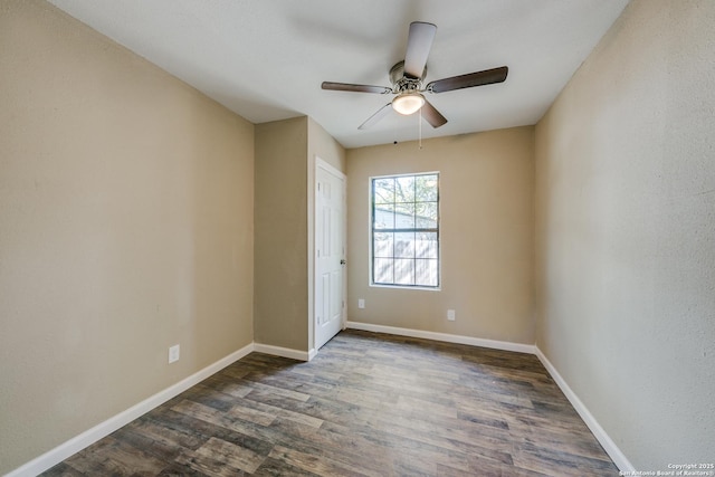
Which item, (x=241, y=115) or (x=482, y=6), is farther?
(x=241, y=115)

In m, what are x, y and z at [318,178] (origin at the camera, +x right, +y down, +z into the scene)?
(-0.44, -0.69, 2.93)

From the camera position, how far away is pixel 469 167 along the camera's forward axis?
3.11 meters

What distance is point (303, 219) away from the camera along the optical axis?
2711mm

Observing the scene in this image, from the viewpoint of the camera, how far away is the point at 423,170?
10.8 feet

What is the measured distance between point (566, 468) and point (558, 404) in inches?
25.8

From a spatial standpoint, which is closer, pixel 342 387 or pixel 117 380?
pixel 117 380

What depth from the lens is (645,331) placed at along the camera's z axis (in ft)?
4.17

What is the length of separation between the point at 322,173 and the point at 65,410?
104 inches

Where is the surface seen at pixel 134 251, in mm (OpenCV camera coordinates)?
(-1566, 94, 1802)

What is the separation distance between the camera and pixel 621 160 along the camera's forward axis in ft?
4.76

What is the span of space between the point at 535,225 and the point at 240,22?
3.21 m

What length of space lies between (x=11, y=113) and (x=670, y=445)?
11.3 feet

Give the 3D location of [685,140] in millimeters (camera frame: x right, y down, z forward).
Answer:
(1366, -410, 1068)

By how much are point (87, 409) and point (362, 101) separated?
299 centimetres

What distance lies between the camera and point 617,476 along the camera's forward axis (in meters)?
1.37

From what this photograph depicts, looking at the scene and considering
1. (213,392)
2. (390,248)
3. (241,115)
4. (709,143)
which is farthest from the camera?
(390,248)

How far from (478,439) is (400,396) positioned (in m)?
0.62

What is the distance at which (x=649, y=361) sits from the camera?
4.06 feet

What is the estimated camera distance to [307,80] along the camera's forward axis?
2115 millimetres

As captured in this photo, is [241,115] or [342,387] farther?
[241,115]

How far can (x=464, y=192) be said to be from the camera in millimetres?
3137

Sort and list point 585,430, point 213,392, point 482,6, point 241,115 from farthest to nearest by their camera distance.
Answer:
point 241,115 → point 213,392 → point 585,430 → point 482,6
